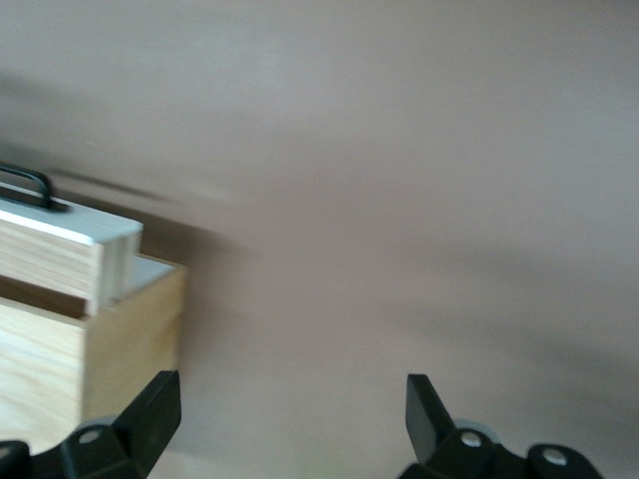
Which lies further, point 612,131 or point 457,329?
point 457,329

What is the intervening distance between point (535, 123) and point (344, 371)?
417mm

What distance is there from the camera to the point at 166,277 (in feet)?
1.706

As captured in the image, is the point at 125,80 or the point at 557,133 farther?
the point at 125,80

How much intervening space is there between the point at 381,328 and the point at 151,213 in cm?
37.1

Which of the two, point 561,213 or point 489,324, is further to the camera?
point 489,324

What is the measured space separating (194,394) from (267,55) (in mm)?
524

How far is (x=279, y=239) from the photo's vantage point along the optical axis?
0.538m

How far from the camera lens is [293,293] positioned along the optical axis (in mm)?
555

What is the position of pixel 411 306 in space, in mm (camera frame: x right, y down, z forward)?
(124, 91, 532)

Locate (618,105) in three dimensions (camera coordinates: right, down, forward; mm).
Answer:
(336, -154, 434)

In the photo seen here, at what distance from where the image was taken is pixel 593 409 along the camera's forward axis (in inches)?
20.81

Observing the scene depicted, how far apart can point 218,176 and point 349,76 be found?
217 mm

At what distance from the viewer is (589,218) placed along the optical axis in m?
0.468

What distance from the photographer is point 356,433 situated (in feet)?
1.962

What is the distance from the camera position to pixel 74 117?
1.773 ft

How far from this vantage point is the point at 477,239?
19.52 inches

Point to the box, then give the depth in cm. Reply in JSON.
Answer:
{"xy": [59, 370], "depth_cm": 39.2}
